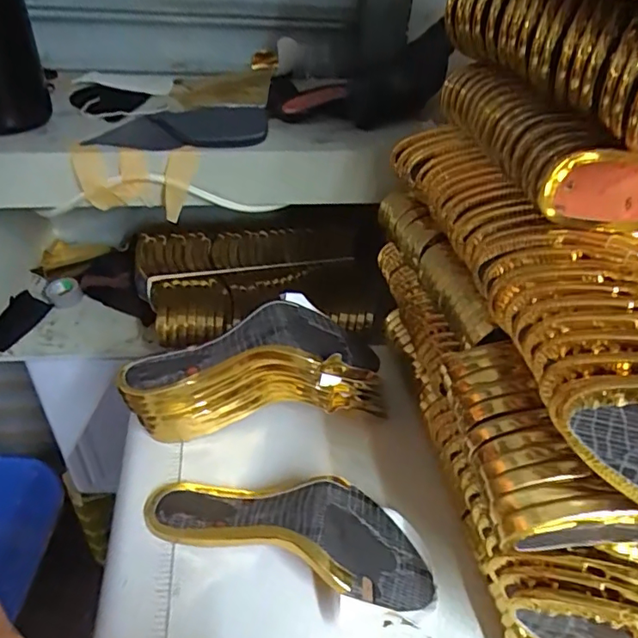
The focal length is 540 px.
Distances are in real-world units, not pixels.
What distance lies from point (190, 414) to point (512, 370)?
0.997ft

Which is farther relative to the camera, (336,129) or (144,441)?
(336,129)

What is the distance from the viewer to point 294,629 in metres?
0.415

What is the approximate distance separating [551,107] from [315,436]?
14.70 inches

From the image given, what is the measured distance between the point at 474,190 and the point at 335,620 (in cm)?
35.6

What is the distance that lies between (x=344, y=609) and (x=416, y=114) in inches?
21.02

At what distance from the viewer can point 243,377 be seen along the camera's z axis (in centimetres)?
50.8

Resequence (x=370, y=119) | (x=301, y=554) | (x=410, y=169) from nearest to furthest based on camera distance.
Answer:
1. (x=301, y=554)
2. (x=410, y=169)
3. (x=370, y=119)

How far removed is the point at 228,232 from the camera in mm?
772

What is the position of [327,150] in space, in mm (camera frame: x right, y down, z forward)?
(9, -177, 564)

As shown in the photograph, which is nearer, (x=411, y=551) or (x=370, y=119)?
(x=411, y=551)

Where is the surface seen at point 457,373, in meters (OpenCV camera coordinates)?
(0.103, 0.041, 0.402)

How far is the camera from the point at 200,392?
510 millimetres

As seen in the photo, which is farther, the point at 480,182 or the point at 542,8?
the point at 480,182

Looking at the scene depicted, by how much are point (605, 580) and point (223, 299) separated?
523 millimetres

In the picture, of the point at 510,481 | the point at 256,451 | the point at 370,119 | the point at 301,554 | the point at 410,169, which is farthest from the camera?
the point at 370,119

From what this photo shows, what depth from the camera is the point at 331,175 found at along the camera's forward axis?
0.564 meters

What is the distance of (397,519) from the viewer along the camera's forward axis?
468mm

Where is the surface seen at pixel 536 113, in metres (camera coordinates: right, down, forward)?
(0.142, -0.134, 0.351)

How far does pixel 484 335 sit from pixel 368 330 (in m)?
0.297

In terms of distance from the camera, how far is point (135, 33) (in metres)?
0.732

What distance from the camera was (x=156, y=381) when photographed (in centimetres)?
49.6

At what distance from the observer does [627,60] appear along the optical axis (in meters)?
0.261
